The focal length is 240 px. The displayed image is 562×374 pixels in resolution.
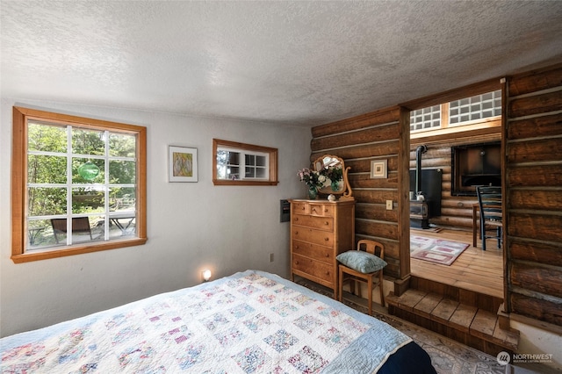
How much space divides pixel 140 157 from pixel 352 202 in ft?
8.67

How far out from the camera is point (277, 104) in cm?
263

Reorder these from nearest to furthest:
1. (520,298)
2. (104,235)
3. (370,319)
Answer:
(370,319)
(520,298)
(104,235)

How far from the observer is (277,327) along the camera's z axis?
4.86 ft

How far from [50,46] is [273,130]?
2548mm

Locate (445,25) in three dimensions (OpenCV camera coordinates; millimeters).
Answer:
(942, -922, 1349)

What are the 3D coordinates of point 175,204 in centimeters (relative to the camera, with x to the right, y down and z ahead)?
(-125, 20, 279)

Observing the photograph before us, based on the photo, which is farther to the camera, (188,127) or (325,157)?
(325,157)

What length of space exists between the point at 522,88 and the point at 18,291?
15.4ft

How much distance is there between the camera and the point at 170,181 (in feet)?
9.01

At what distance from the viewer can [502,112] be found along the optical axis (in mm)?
2143

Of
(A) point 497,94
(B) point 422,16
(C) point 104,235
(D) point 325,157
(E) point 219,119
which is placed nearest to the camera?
(B) point 422,16

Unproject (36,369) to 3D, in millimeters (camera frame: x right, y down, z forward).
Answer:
(-1210, 901, 1166)

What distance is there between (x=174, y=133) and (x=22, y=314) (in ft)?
7.01

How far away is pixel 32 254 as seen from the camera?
2.09m

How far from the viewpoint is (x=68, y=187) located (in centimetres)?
230

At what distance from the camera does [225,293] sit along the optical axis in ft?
6.39

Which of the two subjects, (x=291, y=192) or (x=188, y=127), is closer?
(x=188, y=127)

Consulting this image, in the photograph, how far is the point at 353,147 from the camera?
339cm

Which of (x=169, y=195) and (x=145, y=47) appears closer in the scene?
(x=145, y=47)

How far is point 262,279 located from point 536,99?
2.82 meters

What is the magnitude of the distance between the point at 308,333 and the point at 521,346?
1.98 m

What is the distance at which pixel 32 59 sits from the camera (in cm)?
150
